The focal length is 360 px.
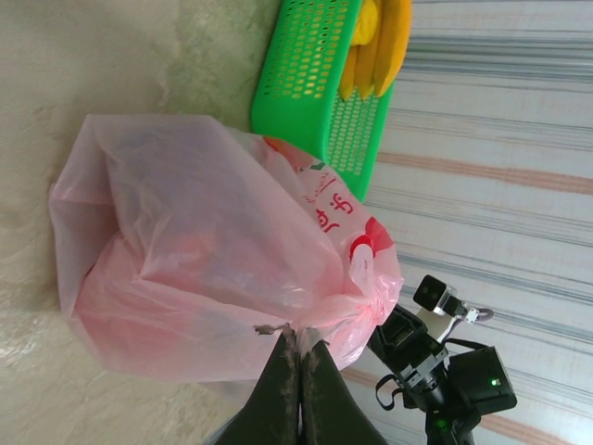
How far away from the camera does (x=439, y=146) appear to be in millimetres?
832

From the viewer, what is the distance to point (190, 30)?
0.272 m

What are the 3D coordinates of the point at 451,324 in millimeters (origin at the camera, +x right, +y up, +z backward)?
(198, -130, -447)

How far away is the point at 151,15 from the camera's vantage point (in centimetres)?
23.7

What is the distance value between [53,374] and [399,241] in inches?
29.30

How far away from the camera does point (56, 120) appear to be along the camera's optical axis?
0.194 metres

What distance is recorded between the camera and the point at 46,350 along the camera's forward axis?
0.215 m

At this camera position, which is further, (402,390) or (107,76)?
(402,390)

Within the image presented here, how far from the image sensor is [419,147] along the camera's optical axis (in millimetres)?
846

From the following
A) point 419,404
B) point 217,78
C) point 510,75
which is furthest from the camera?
point 510,75

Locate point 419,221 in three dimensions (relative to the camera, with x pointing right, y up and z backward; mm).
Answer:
(294, -2, -837)

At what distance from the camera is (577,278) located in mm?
729

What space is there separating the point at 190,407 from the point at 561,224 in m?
0.784

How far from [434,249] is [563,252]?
0.829 ft

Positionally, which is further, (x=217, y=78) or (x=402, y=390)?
(x=402, y=390)

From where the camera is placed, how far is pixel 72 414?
9.56 inches

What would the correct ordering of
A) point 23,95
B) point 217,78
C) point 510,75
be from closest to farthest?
point 23,95
point 217,78
point 510,75

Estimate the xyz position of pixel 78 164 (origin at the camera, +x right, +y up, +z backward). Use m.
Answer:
(-0.122, 0.032, -0.204)

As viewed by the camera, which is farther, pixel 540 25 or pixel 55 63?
pixel 540 25

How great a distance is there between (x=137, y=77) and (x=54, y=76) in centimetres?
5.7

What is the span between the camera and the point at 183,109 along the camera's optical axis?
0.284 metres

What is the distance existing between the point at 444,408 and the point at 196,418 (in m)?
0.302

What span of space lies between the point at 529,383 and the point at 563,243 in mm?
300
